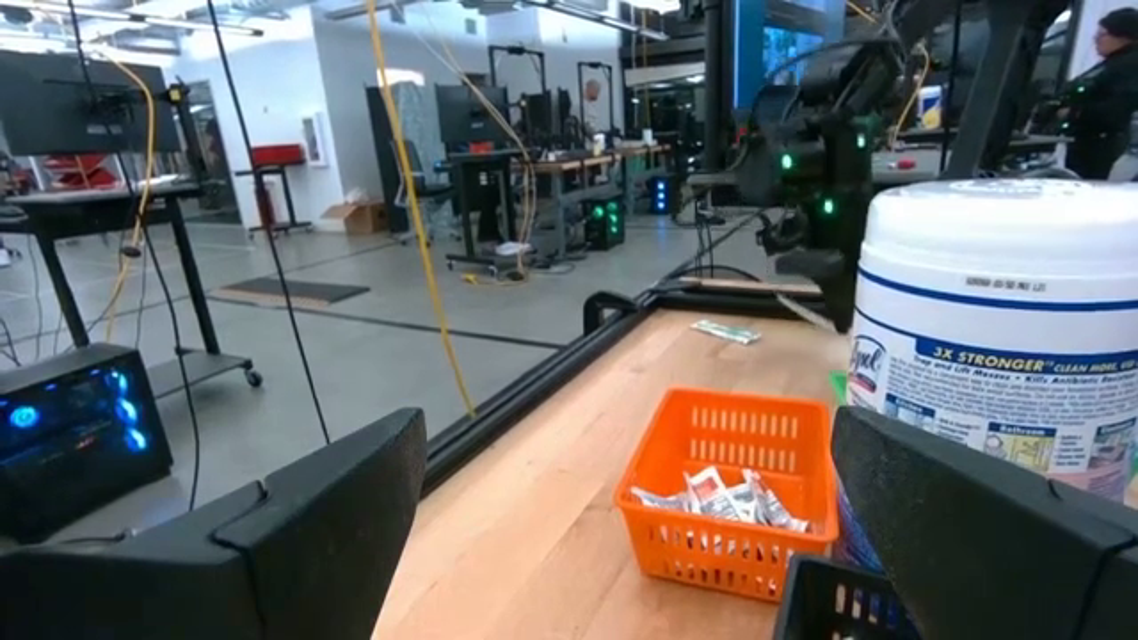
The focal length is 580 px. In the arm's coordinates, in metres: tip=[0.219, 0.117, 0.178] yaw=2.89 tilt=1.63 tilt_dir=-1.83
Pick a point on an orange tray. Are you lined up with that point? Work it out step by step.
Orange tray: pixel (733, 432)
Going straight down, the gripper lands: below the image
Error right in the image ~ 0.089 m
Error up in the image ~ 0.267 m
Image right, in the arm's axes = (cos(yaw), sin(yaw)) = (cos(2.89), sin(2.89)) = (-0.969, 0.249)
Image up, in the arm's axes = (-sin(yaw), cos(yaw)) = (-0.249, -0.969)
Move = error right * image right + error up * image up = 0.089 * (-0.969, 0.249) + 0.267 * (-0.249, -0.969) = (-0.153, -0.237) m
Target = tip + move = (0.219, 0.117) + (-0.153, -0.237) = (0.066, -0.120) m
Length of the move = sqrt((-0.153)**2 + (-0.237)**2) = 0.282 m
Lined up (within 0.02 m)? 0.282 >= 0.02, so no
